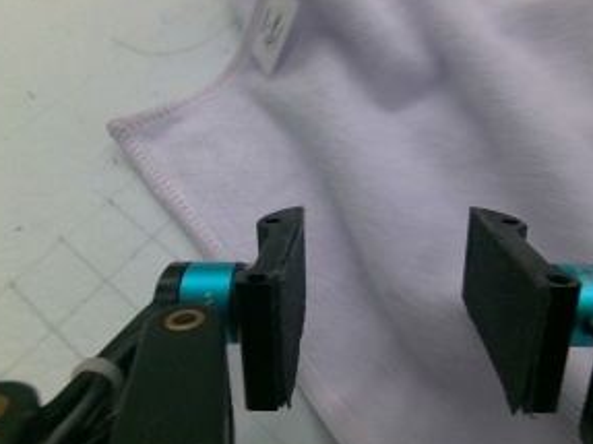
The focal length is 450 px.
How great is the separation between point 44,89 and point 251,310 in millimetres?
173

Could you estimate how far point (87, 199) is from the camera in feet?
0.55

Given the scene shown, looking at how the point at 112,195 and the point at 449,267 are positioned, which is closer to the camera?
the point at 449,267

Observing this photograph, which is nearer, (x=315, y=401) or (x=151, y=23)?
(x=315, y=401)

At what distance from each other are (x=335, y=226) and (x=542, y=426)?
81mm

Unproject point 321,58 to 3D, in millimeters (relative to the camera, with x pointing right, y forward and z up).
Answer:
(10, 175, 64)

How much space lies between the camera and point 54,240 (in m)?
0.16

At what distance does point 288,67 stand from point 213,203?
6.7 centimetres

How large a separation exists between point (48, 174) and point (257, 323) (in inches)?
5.35

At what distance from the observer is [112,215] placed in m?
0.16

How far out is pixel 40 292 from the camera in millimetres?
152

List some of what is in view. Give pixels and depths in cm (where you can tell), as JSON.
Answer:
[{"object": "small label", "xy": [273, 23], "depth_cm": 18.8}, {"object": "towel", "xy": [482, 120]}]

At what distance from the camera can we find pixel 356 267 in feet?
0.44

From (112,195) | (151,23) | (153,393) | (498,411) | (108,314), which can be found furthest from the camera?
(151,23)

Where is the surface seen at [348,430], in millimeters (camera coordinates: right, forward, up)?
(14, 120, -56)

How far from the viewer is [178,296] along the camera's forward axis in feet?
0.27

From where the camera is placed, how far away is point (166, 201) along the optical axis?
165 mm

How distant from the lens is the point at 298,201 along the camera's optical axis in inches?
6.23
